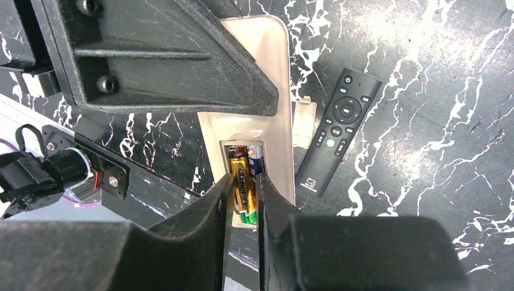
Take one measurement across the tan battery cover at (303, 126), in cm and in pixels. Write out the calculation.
Physical size ≈ 6.2 cm
Edges: (302, 147), (307, 96)
Apparent size = √((307 - 302)² + (147 - 96)²) = 51 px
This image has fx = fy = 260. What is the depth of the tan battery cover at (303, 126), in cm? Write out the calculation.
Depth = focal length · physical size / apparent size = 260 · 6.2 / 51 = 31.6 cm
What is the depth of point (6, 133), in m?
0.539
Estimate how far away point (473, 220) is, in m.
0.283
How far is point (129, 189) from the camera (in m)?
0.464
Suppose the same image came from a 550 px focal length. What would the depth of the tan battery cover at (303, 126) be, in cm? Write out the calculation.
Depth = focal length · physical size / apparent size = 550 · 6.2 / 51 = 66.9 cm
